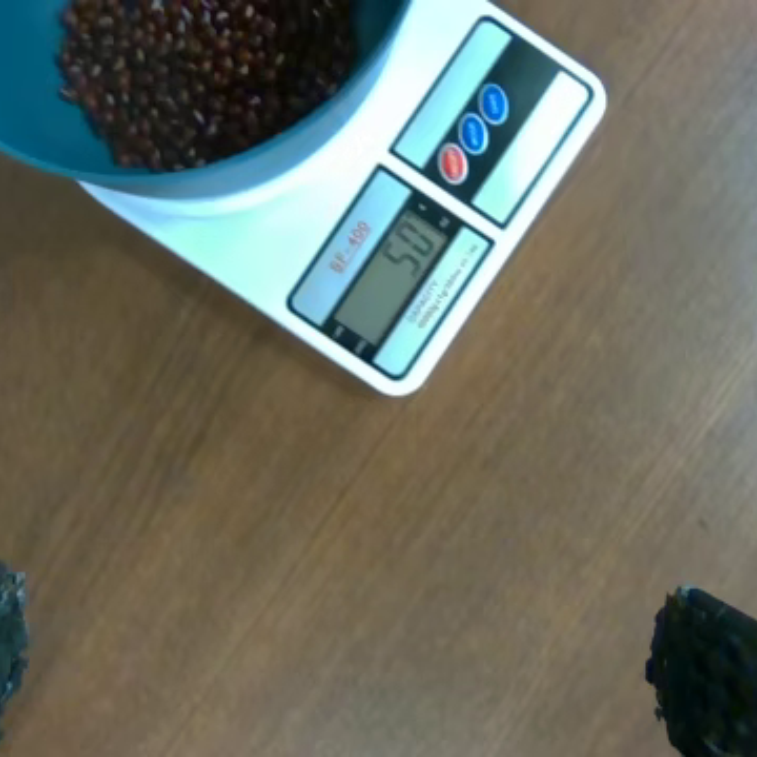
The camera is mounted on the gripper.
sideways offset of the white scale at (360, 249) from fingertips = 4 millimetres right
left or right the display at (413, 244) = Right
